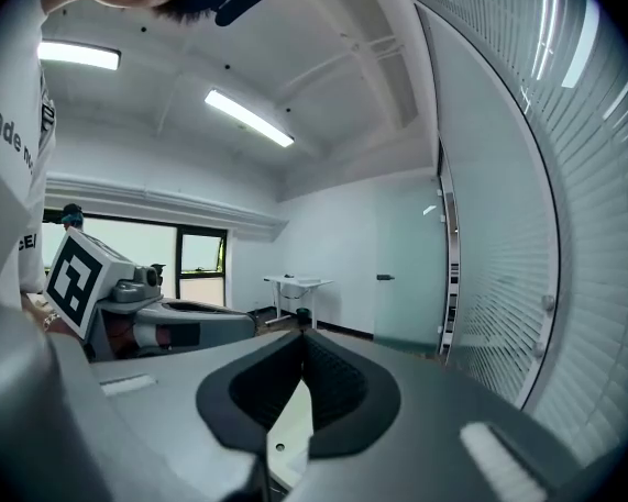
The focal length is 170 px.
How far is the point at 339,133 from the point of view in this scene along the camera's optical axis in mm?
2561

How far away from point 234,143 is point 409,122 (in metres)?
2.99

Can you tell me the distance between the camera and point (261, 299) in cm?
344.9

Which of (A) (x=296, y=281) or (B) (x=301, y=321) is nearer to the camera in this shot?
(A) (x=296, y=281)

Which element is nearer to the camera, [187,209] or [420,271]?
[420,271]

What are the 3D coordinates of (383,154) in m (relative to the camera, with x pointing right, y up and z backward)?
(1.116, 1.536, -2.344)

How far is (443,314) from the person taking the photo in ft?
5.65

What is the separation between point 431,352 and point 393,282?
1.08 meters

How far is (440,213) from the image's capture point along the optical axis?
178.0 cm

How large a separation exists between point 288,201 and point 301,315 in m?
2.34

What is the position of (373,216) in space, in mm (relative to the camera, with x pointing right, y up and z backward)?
(864, 493, -2333)

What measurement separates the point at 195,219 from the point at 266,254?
1.62 meters

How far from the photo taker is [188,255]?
2539 mm

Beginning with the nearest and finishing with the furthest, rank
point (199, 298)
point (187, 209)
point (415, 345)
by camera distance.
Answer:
point (415, 345) → point (187, 209) → point (199, 298)

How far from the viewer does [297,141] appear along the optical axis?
7.750ft

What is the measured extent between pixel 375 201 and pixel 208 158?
2850mm

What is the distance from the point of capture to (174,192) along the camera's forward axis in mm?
1705

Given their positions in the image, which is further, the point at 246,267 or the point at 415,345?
the point at 246,267

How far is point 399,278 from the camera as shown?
203.5 cm

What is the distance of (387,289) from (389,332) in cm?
60.3

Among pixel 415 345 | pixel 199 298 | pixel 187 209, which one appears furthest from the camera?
pixel 199 298

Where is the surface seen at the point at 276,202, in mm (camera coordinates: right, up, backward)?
(-844, 1100, -3634)

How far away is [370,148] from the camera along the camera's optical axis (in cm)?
245.2
